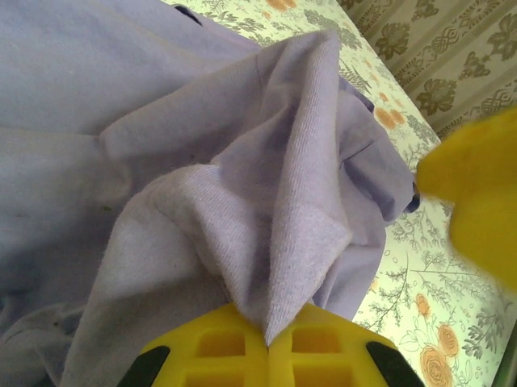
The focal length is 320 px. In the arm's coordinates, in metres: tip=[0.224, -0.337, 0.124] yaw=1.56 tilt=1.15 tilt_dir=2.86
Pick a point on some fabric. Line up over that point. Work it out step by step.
Fabric: at (283, 201)
Where the gripper would land: (267, 308)
Gap right in the picture ≈ -0.016 m, ignoring height (the point only appears right of the landing spot because of the viewpoint)
Gap up in the picture ≈ 0.015 m
Picture right, in the arm's axes = (cos(yaw), sin(yaw)) = (cos(1.56), sin(1.56)) = (0.011, 1.000)
Picture up, in the arm's axes = (-sin(yaw), cos(yaw)) = (-1.000, 0.011)
Move = gap right * picture right + gap up * picture up = -0.016 * (0.011, 1.000) + 0.015 * (-1.000, 0.011) = (-0.015, -0.016) m
New position = tip + move = (0.224, -0.337) + (-0.015, -0.016) = (0.209, -0.353) m
Distance to move = sqrt((-0.015)^2 + (-0.016)^2) = 0.022 m
Lined up already (within 0.02 m)? 0.022 >= 0.02, so no
